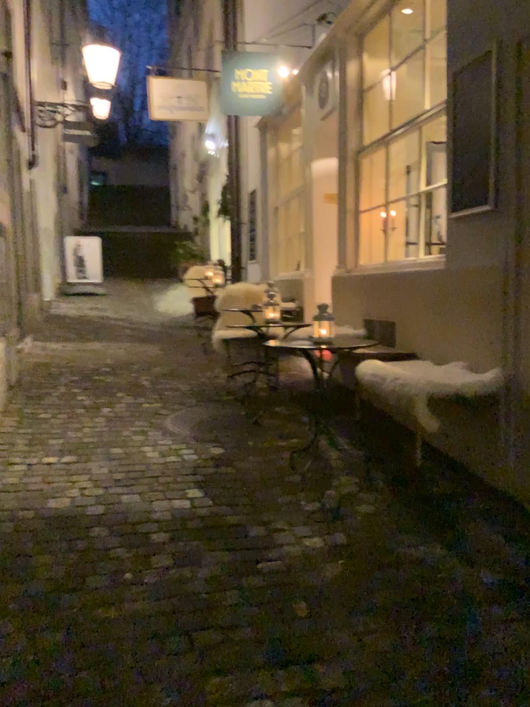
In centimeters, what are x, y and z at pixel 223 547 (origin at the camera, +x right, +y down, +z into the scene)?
(-17, 85, 249)

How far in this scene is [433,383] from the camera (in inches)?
117

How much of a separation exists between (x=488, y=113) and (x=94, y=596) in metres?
2.79

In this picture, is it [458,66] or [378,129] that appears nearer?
[458,66]

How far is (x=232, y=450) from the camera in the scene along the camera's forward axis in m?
3.63

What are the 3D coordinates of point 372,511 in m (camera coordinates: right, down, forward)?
(0.52, 0.79, 2.81)

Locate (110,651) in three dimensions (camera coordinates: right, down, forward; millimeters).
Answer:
(-477, 950, 1827)

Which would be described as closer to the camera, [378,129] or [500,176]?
[500,176]

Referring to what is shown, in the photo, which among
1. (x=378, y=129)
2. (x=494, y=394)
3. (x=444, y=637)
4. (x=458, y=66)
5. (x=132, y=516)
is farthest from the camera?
(x=378, y=129)

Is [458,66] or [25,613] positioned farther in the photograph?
[458,66]

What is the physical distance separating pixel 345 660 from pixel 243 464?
64.4 inches

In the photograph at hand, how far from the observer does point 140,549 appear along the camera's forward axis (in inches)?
95.1

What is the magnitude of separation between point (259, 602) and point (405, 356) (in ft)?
7.33

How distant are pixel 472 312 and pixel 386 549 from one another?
137 centimetres

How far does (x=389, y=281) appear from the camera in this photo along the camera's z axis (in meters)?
4.15

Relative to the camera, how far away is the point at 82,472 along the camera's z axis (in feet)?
10.4

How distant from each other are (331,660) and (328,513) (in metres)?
0.98

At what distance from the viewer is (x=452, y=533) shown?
8.43 feet

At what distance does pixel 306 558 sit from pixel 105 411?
2.27m

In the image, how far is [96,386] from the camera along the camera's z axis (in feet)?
15.9

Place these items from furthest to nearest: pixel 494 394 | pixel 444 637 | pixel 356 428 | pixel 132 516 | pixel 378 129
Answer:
pixel 378 129, pixel 356 428, pixel 494 394, pixel 132 516, pixel 444 637

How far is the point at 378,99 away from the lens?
4648 mm

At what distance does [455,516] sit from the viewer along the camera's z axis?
2.71m
